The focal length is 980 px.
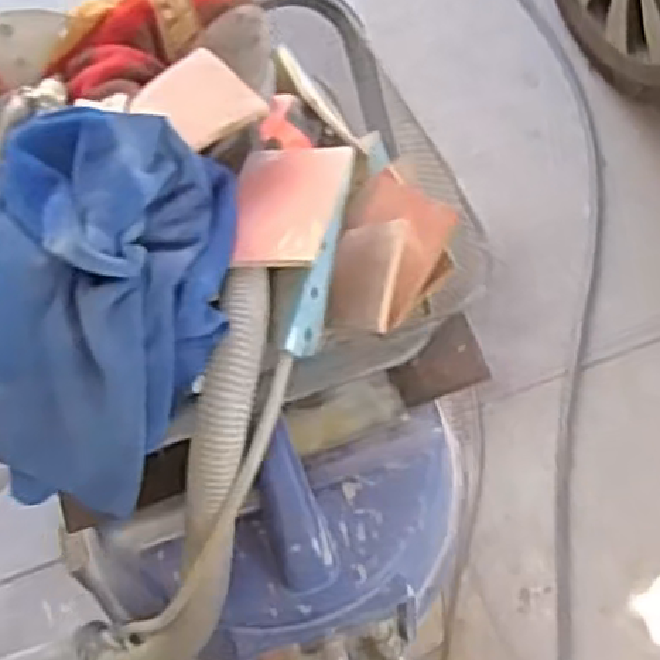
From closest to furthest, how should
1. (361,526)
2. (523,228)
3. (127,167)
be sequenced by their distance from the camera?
(127,167)
(361,526)
(523,228)

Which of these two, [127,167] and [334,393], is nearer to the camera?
[127,167]

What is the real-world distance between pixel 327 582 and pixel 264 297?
241 mm

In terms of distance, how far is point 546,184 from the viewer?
1.59m

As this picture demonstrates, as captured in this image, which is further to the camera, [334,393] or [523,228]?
[523,228]

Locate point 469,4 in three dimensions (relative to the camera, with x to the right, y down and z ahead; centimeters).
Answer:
(23.7, -55.2, 164.7)

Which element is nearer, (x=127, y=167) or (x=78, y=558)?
(x=127, y=167)

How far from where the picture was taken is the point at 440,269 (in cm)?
68.6

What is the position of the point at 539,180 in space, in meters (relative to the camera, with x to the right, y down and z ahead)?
(0.341, -0.245, 1.595)

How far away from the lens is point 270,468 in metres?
0.72

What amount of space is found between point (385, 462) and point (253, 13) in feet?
1.18

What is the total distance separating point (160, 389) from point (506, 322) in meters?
0.98

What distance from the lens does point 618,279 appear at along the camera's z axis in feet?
5.11

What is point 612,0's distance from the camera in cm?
155.6

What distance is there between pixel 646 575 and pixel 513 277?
471 mm

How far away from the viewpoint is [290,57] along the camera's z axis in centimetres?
77.9

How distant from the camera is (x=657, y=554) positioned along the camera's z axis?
1.41m

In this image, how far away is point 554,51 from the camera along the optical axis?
1.69m

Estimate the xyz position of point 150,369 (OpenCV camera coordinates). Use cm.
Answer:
(-10.6, 2.3, 57.8)

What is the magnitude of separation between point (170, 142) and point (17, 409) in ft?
0.61

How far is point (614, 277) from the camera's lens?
1.56 metres

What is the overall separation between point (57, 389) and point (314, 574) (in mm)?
259

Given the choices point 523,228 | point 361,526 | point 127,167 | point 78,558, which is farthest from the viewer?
point 523,228
